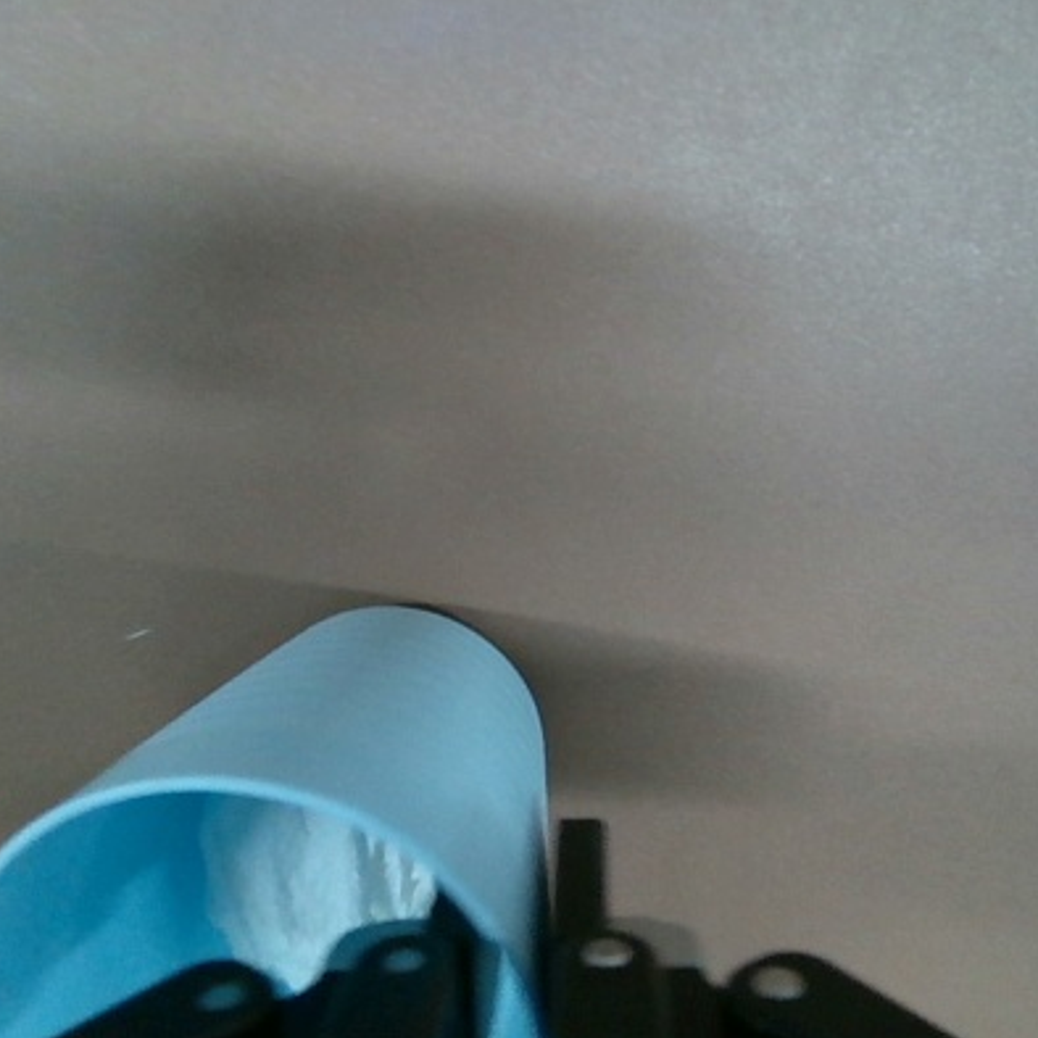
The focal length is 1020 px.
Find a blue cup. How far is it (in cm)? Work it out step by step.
Pixel: (354, 783)
Opposite edges: (23, 830), (545, 876)
Size in the image = √((545 - 23)² + (876 - 830)²) = 524 px
Physical size ≈ 6.7 cm
Depth = focal length × physical size / size in the image = 1020 × 6.7 / 524 = 13.0 cm
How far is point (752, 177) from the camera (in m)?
0.17
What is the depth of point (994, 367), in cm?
18.0
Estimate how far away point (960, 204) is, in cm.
17.2
